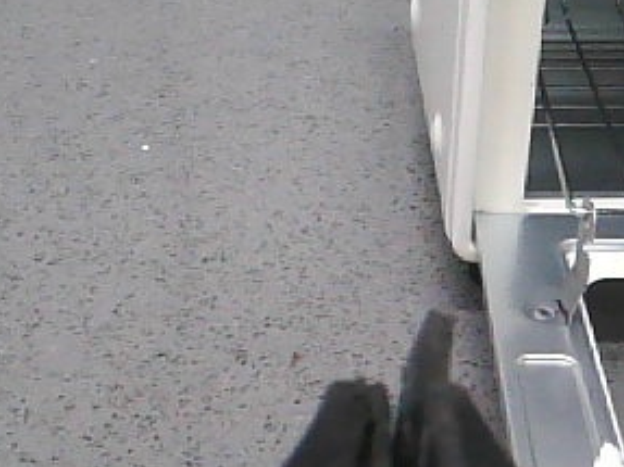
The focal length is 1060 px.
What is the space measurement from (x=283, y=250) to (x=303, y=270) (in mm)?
16

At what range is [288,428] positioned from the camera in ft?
1.155

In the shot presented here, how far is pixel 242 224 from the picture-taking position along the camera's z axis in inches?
17.83

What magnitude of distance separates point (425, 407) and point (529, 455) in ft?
0.619

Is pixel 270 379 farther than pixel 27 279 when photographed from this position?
No

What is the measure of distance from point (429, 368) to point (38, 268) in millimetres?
330

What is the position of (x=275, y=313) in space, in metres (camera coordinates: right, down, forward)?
(-0.014, 0.030, 0.403)

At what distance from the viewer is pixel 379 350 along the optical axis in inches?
15.09

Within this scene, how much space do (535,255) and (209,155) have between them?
19.4 centimetres

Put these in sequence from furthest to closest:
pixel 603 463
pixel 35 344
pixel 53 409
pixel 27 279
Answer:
pixel 27 279
pixel 35 344
pixel 53 409
pixel 603 463

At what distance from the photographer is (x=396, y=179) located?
48.2cm

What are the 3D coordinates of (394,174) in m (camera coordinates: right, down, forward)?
(0.038, -0.027, 0.486)

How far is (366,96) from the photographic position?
550mm

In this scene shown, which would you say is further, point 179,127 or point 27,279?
point 179,127

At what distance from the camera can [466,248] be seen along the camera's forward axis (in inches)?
14.96

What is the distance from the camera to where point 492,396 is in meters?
0.364

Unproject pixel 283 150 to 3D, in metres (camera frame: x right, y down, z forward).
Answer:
(-0.013, -0.039, 0.504)

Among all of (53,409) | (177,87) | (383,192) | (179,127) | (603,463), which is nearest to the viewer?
(603,463)

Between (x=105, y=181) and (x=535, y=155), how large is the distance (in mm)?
191

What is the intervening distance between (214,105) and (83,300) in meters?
0.164

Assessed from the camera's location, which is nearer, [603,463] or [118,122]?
[603,463]

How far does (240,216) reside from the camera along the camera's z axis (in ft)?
1.506

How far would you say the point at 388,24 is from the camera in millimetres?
627
